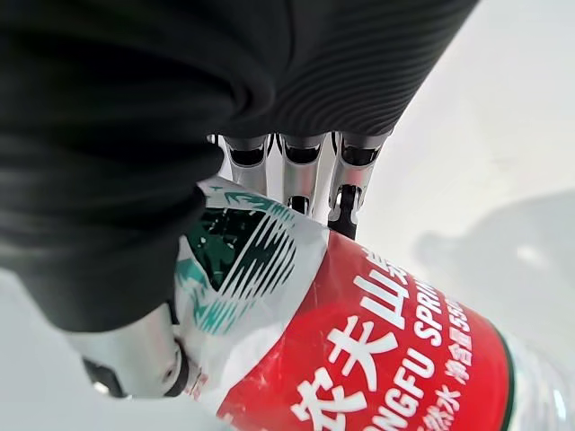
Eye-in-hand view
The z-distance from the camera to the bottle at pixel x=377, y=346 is 81 mm.
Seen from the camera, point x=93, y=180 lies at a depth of 45 mm.
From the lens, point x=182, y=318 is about 82 mm away.
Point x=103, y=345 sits 63 mm from the camera.
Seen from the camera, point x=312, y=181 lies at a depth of 150 mm.
